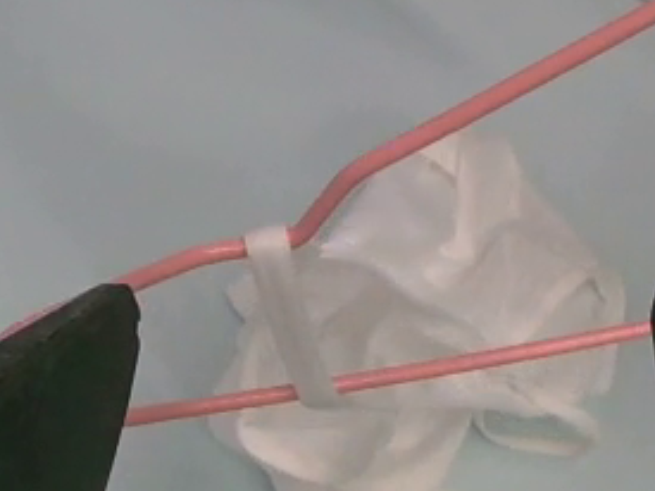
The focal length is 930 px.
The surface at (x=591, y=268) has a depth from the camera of 47.6 centimetres.
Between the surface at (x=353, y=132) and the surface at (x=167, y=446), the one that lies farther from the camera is the surface at (x=353, y=132).
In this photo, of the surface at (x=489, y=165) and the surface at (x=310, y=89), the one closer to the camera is the surface at (x=489, y=165).
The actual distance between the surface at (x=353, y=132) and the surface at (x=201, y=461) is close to 20.9 centimetres.
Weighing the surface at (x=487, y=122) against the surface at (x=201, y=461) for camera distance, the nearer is the surface at (x=201, y=461).
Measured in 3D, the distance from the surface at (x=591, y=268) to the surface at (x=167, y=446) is 23.5 centimetres.
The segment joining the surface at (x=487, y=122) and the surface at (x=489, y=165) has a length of 6.0 centimetres.
